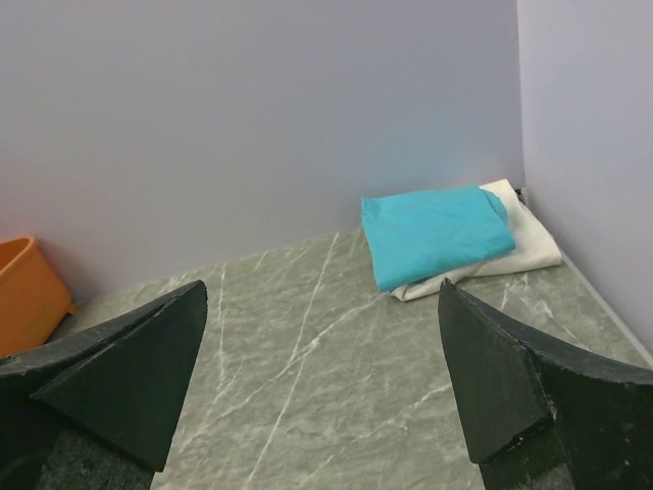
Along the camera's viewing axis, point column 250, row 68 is 625 mm out.
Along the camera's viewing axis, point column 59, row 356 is 79 mm out.
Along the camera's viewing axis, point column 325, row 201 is 755 mm out.
